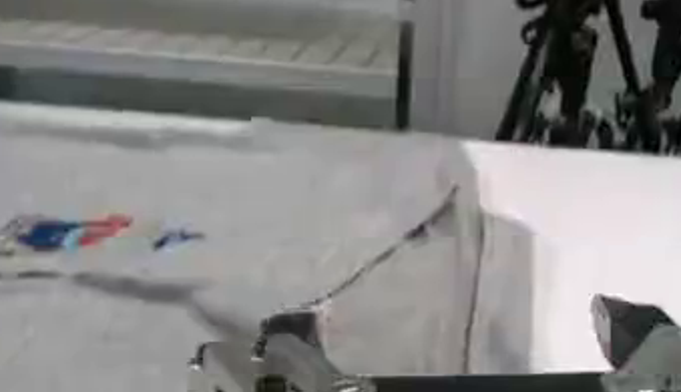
What depth does the camera see the spot at column 73, row 55 at?
1) 43 inches 2) 10 inches 3) 5 inches 4) 20 inches

1) 43 inches

Check if the spot at column 238, row 286 is closer to camera than the spot at column 457, row 151.
1) No 2) Yes

2) Yes

Does the camera see the spot at column 29, row 364 from a shorter distance than the spot at column 215, row 29?
1) No 2) Yes

2) Yes

For this image, determine the depth of the spot at column 203, row 13.
1) 19 inches 2) 51 inches 3) 31 inches

2) 51 inches

Could you tell me how far apart the spot at column 457, row 151 and the spot at column 29, row 364 really are?
1) 14 inches 2) 5 inches 3) 8 inches 4) 3 inches

1) 14 inches

